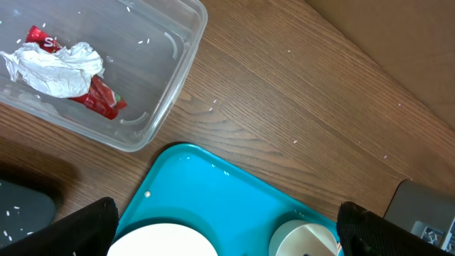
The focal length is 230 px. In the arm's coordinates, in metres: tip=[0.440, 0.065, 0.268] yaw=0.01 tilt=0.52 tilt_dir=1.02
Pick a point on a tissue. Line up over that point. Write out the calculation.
Tissue: pixel (59, 72)
Going straight down, the gripper lands at: (176, 147)
Offset right in the picture ≈ -0.137 m
Offset up in the picture ≈ 0.094 m
Picture right, in the arm's axes = (cos(yaw), sin(yaw)) = (cos(0.01), sin(0.01)) = (1.000, 0.010)
Picture up, in the arm's axes = (-sin(yaw), cos(yaw)) = (-0.010, 1.000)
Move = offset right · picture right + offset up · picture up = -0.137 · (1.000, 0.010) + 0.094 · (-0.010, 1.000) = (-0.138, 0.093) m
New position = tip + move = (0.440, 0.065) + (-0.138, 0.093) = (0.302, 0.158) m
Length of the move = √((-0.138)² + 0.093²) = 0.166 m
Lined up to begin with (within 0.02 m)? 0.166 ≥ 0.02, so no
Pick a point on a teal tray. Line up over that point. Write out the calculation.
Teal tray: pixel (209, 198)
Going straight down, the gripper lands at: (176, 147)
Offset right in the picture ≈ 0.052 m
Offset up in the picture ≈ -0.084 m
Picture right, in the arm's axes = (cos(yaw), sin(yaw)) = (cos(0.01), sin(0.01)) = (1.000, 0.010)
Picture up, in the arm's axes = (-sin(yaw), cos(yaw)) = (-0.010, 1.000)
Move = offset right · picture right + offset up · picture up = 0.052 · (1.000, 0.010) + (-0.084) · (-0.010, 1.000) = (0.053, -0.083) m
New position = tip + move = (0.440, 0.065) + (0.053, -0.083) = (0.493, -0.018) m
Length of the move = √(0.053² + (-0.083)²) = 0.098 m
Lined up to begin with (within 0.02 m)? 0.098 ≥ 0.02, so no
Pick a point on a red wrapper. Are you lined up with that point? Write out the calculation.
Red wrapper: pixel (102, 99)
Going straight down, the gripper lands at: (176, 147)
Offset right in the picture ≈ -0.096 m
Offset up in the picture ≈ 0.066 m
Picture right, in the arm's axes = (cos(yaw), sin(yaw)) = (cos(0.01), sin(0.01)) = (1.000, 0.010)
Picture up, in the arm's axes = (-sin(yaw), cos(yaw)) = (-0.010, 1.000)
Move = offset right · picture right + offset up · picture up = -0.096 · (1.000, 0.010) + 0.066 · (-0.010, 1.000) = (-0.097, 0.065) m
New position = tip + move = (0.440, 0.065) + (-0.097, 0.065) = (0.343, 0.130) m
Length of the move = √((-0.097)² + 0.065²) = 0.117 m
Lined up (within 0.02 m)? 0.117 ≥ 0.02, so no
